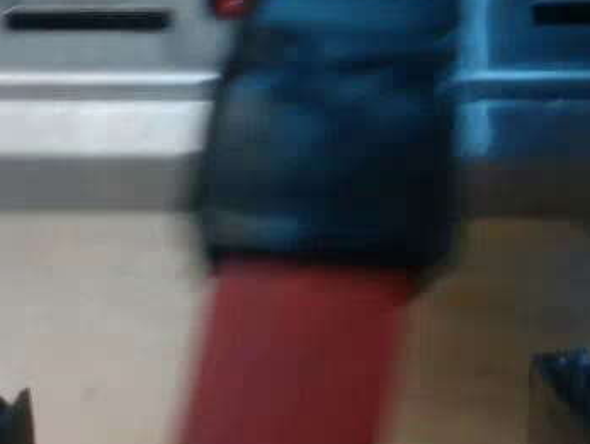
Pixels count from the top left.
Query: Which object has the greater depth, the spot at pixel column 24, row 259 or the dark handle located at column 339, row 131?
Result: The spot at pixel column 24, row 259 is further.
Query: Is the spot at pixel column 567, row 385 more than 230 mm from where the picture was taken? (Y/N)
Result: N
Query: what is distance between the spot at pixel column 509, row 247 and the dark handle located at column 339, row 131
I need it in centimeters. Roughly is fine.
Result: Close to 17 cm.
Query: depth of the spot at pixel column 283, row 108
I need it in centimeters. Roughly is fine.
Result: Its depth is about 10 cm.
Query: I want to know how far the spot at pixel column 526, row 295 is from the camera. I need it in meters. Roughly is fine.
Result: I'd estimate 0.26 m.
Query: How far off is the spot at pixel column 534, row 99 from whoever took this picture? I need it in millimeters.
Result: Close to 208 mm.
